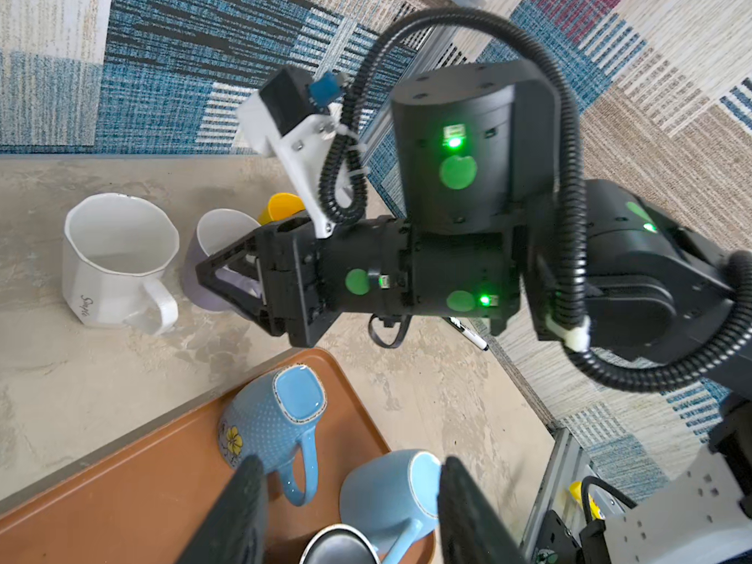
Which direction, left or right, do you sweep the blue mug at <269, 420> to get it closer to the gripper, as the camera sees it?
right

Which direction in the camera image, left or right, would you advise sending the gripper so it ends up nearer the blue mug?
left

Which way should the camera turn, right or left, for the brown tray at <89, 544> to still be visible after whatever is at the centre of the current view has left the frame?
left

